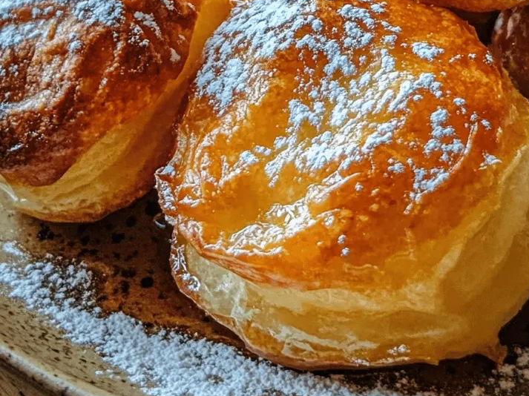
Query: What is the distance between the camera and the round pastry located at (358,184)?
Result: 24.4 cm.
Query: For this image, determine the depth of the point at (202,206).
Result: 25.2 cm.
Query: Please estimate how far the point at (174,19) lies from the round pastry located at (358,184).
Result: 5.1 cm.
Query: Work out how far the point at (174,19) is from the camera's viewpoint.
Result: 27.2 cm.
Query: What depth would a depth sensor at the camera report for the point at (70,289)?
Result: 27.2 cm.
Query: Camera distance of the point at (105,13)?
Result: 26.8 cm.
